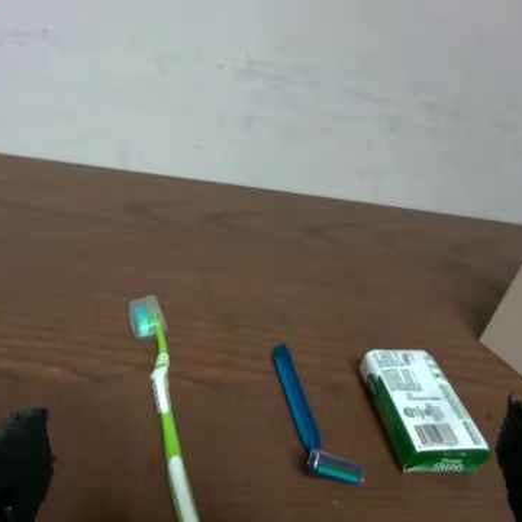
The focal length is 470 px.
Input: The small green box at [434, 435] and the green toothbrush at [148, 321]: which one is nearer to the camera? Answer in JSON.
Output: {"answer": "small green box"}
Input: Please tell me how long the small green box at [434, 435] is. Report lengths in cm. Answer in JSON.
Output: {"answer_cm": 8.6}
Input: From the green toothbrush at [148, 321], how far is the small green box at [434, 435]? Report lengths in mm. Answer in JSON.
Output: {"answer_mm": 208}
